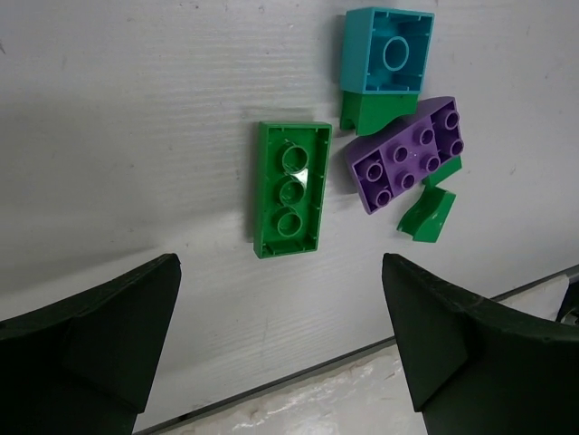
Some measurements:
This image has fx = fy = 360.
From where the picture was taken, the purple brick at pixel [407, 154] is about 17 cm away.
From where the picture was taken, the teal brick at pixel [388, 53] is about 15 cm away.
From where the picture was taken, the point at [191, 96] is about 14 cm away.
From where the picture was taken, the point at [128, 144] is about 14 cm away.
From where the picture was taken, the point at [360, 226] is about 21 cm away.
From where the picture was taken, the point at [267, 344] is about 21 cm away.
